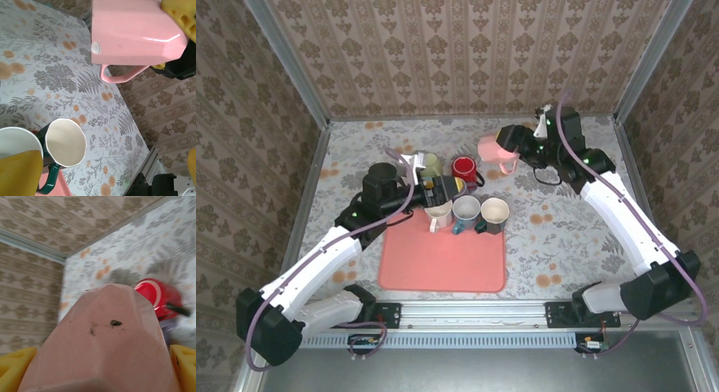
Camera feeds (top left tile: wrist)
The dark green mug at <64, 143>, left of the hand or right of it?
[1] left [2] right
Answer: 1
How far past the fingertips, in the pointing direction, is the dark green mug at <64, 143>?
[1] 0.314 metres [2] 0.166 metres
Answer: 2
